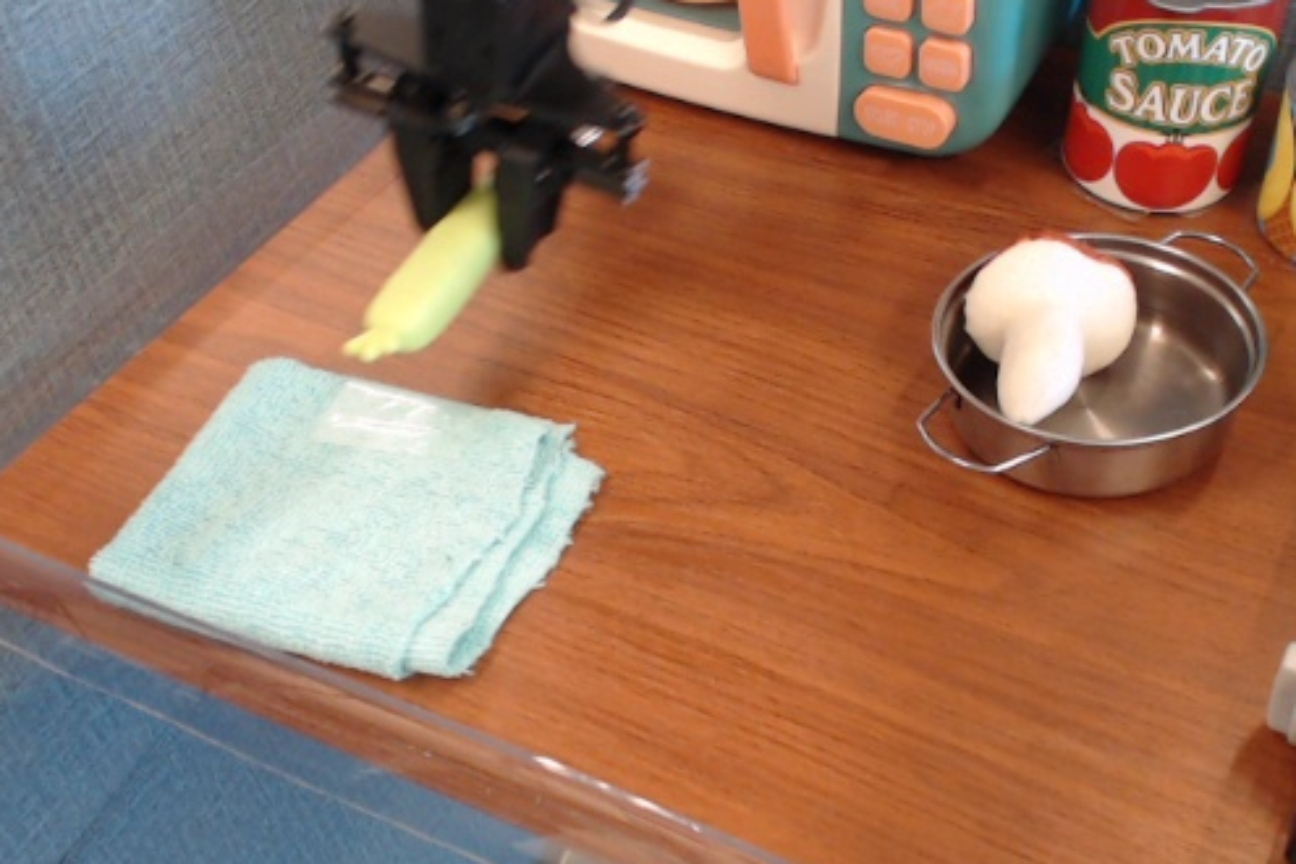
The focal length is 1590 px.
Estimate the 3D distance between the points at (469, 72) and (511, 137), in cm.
2.7
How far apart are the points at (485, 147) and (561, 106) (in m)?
0.036
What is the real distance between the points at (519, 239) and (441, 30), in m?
0.072
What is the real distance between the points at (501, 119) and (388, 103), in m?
0.036
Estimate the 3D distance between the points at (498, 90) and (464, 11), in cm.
2.5
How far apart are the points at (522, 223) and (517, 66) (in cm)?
5.3
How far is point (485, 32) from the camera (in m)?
0.447
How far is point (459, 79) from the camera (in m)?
0.463
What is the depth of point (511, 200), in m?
0.487
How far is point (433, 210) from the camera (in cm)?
50.4
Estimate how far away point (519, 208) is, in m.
0.488
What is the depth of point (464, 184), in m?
0.518
